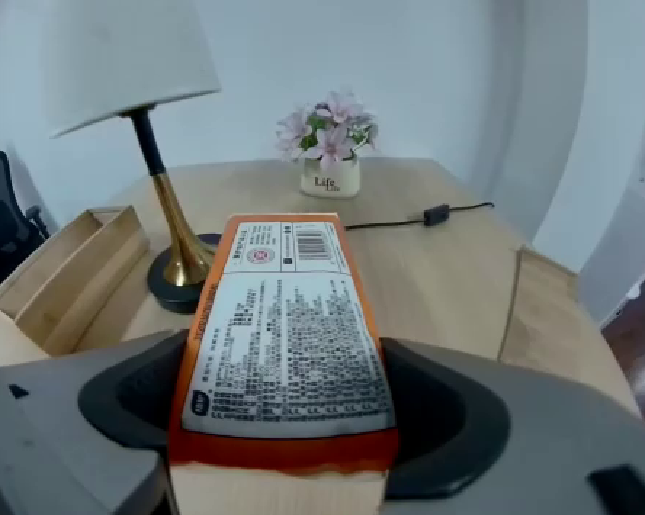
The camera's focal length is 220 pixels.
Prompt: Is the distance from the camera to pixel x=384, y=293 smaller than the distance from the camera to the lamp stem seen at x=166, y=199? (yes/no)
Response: No

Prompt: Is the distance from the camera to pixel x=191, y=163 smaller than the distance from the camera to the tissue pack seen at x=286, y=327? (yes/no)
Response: No

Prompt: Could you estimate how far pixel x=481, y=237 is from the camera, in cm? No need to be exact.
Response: 34 cm

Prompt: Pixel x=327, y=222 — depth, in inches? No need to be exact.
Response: 6 in

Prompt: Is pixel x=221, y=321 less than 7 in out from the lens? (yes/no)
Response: Yes

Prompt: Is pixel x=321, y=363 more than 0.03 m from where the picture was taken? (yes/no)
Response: Yes

